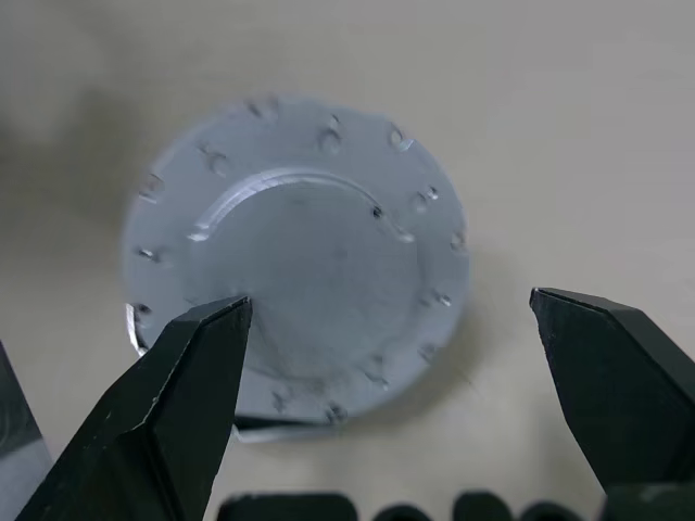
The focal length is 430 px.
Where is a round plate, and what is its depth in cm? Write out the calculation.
Location: (298, 205)
Edge pixels: (124, 243), (467, 275)
Apparent size = √((467 - 124)² + (275 - 243)²) = 344 px
Physical size ≈ 8.9 cm
Depth = focal length · physical size / apparent size = 430 · 8.9 / 344 = 11.1 cm
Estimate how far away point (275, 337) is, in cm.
11.2
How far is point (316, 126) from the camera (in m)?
0.105
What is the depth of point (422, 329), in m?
0.116
